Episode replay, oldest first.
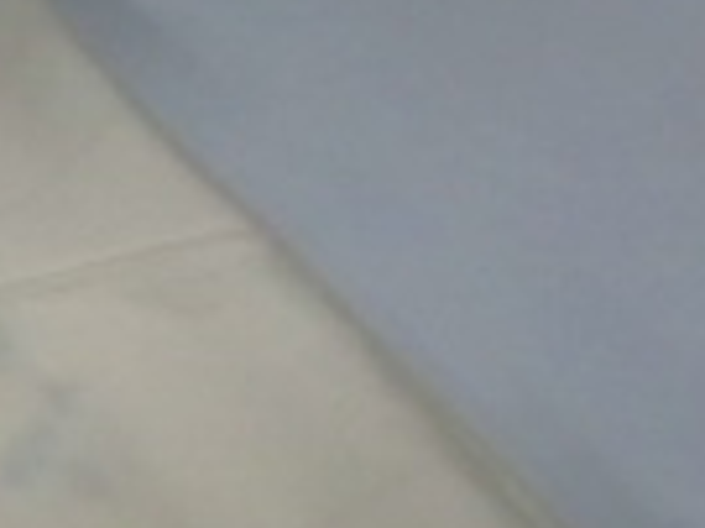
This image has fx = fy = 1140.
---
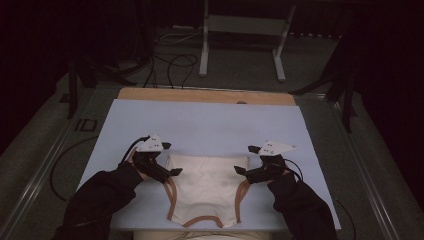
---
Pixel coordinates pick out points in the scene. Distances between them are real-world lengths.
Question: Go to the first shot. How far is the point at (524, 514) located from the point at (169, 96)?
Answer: Approximately 15 cm.

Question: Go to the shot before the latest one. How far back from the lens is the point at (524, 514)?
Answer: The camera is 21 cm from the point at (524, 514).

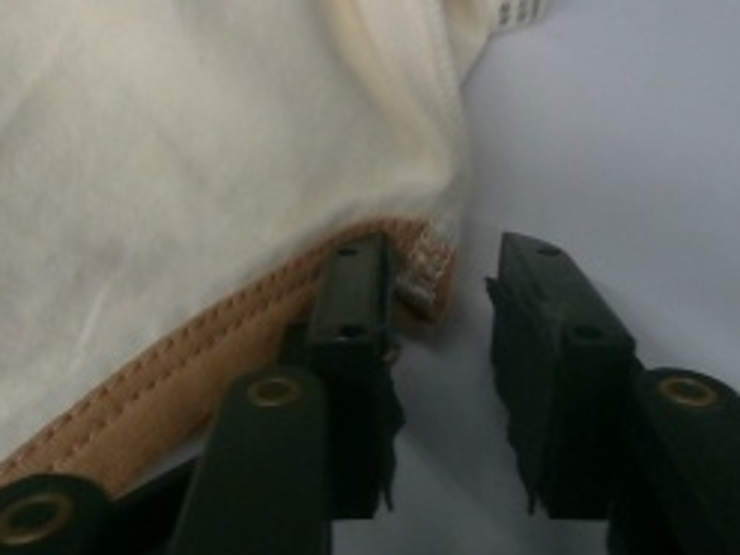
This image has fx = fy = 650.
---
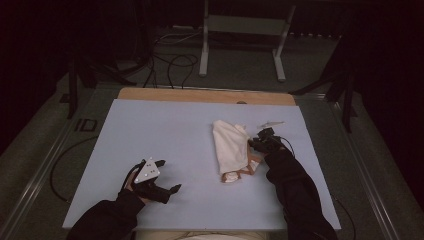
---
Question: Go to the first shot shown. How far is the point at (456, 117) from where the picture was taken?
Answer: About 29 cm.

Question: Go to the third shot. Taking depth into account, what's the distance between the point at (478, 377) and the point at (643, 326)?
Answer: approx 4 cm

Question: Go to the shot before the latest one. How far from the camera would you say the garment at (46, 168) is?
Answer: 14 cm from the camera.

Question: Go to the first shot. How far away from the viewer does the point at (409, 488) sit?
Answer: The camera is 21 cm from the point at (409, 488).

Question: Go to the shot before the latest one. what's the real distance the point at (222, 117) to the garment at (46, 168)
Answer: About 4 cm apart.

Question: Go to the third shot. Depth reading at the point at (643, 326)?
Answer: It's 13 cm away.

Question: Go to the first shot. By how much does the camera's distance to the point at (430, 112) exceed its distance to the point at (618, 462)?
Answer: By about 7 cm.

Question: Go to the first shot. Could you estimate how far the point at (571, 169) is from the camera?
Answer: Around 28 cm.

